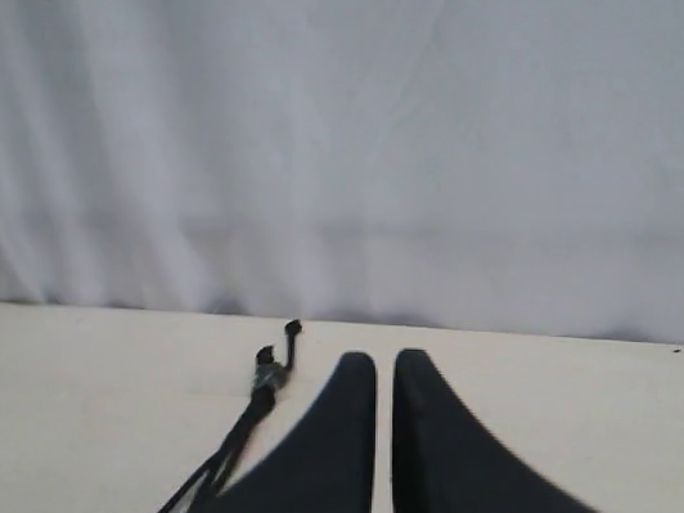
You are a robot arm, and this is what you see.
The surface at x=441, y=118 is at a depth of 57.7 cm.
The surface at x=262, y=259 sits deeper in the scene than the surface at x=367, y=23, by 14.6 cm.
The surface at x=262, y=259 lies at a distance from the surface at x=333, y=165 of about 14.2 cm.
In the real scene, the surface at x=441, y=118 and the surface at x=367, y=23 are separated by 10.7 cm, point to point.
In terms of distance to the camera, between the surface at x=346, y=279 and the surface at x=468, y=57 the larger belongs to the surface at x=346, y=279.
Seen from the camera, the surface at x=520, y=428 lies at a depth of 54.4 cm.
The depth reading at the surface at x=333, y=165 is 62.3 cm.
